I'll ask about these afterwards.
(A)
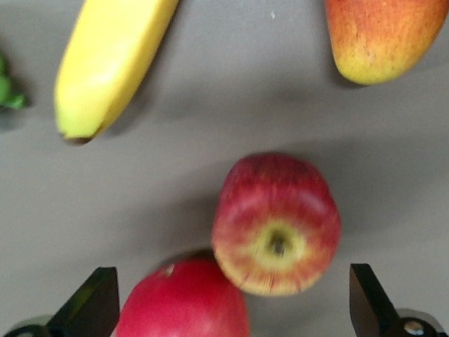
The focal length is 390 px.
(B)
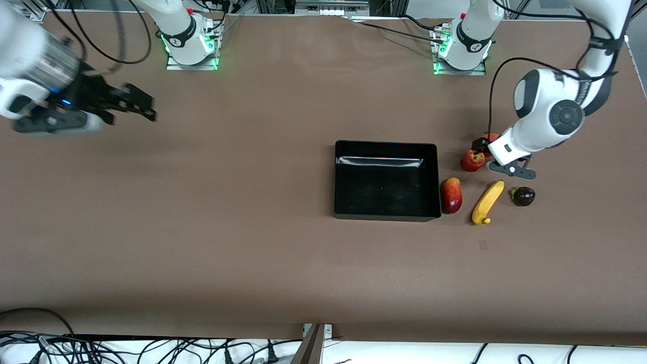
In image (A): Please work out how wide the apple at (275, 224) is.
roughly 0.062 m
